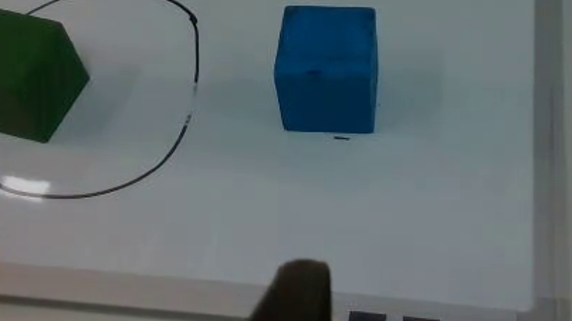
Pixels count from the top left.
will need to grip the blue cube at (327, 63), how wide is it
2.0 inches.
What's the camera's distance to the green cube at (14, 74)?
17.3 inches.
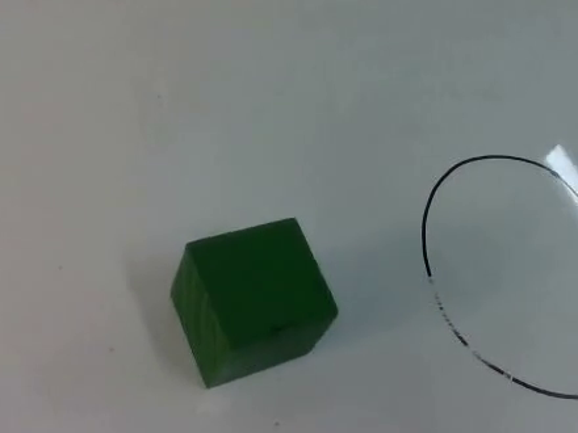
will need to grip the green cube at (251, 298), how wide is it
2.6 inches.
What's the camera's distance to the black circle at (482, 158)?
19.5 inches.
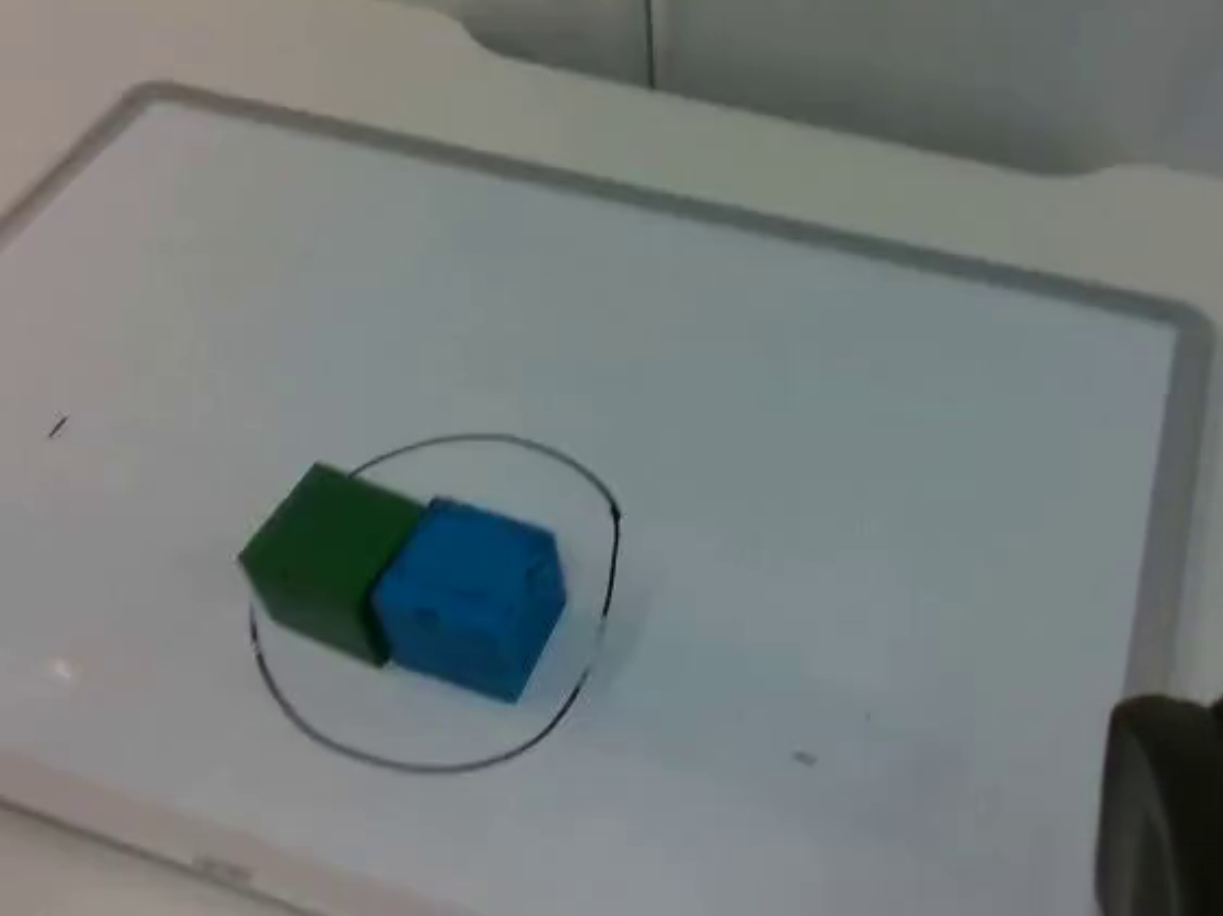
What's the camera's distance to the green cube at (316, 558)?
18.5 inches.
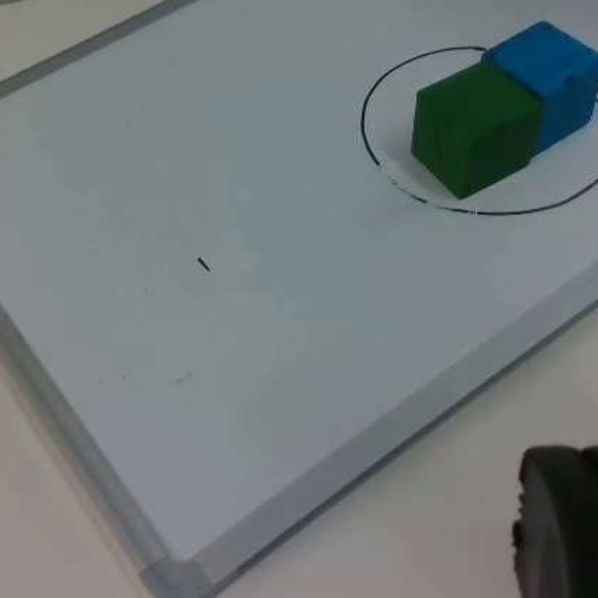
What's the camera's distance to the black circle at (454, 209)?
20.1 inches.
